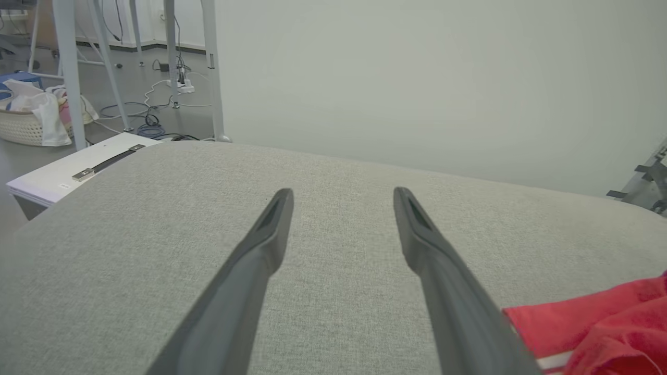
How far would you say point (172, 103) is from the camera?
62.05 inches

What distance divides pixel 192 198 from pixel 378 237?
0.234 metres

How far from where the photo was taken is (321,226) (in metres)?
0.298

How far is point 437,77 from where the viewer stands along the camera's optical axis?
58.8 centimetres

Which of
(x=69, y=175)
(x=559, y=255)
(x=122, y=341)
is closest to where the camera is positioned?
(x=122, y=341)

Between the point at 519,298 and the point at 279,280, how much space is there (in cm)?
24.1

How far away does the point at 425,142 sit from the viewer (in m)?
0.682

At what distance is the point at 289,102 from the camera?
65.6cm

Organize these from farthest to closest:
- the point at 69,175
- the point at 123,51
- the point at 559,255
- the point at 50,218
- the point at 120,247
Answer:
the point at 123,51 → the point at 69,175 → the point at 559,255 → the point at 50,218 → the point at 120,247

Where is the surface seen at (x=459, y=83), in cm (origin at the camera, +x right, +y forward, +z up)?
(29.9, 59.0, 22.5)

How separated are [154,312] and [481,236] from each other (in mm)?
357

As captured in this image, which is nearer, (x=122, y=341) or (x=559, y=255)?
(x=122, y=341)

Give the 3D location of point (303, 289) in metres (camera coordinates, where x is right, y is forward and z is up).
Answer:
(-0.027, 0.232, -0.101)

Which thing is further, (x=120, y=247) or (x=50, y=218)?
(x=50, y=218)

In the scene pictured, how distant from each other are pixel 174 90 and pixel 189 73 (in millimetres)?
725

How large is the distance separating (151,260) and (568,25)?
2.695 ft

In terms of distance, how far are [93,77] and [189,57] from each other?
902mm

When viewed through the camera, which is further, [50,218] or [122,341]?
[50,218]

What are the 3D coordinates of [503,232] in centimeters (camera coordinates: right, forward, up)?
(23.0, 33.6, -7.1)

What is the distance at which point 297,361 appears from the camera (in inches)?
7.35

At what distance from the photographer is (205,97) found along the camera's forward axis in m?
1.729

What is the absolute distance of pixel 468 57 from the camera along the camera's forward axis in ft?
1.831

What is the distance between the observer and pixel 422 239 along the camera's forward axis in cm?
7.9
